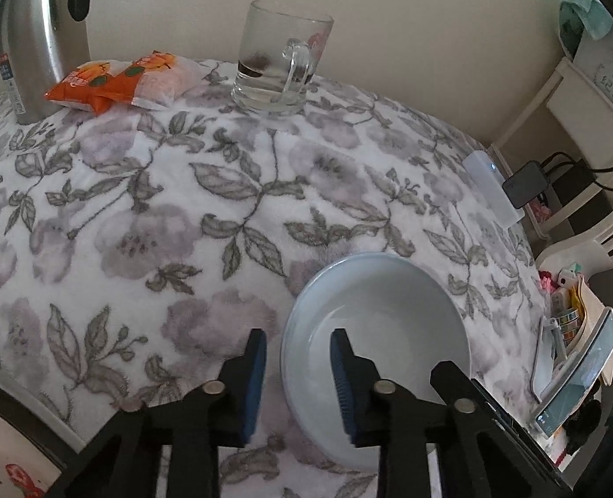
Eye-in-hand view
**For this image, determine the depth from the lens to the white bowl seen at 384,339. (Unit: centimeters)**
16 cm

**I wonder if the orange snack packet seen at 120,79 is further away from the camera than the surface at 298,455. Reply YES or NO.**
YES

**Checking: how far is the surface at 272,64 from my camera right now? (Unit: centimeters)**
21 cm

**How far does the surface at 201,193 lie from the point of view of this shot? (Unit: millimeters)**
190 mm

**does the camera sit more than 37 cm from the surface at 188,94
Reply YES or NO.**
NO

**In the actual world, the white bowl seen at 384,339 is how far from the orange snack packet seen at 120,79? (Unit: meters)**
0.33 m

